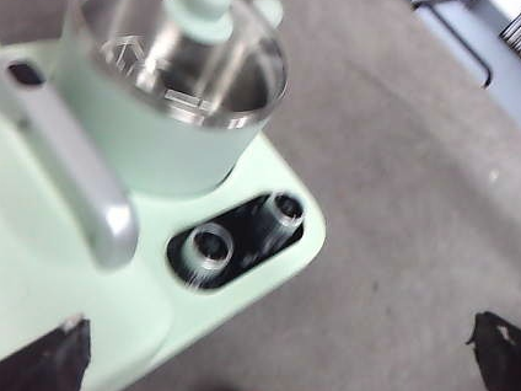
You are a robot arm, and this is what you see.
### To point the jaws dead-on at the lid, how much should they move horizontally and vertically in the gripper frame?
Move 63 millimeters left and 53 millimeters up to align with the lid.

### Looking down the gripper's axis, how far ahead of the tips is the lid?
Roughly 281 millimeters ahead of the tips.

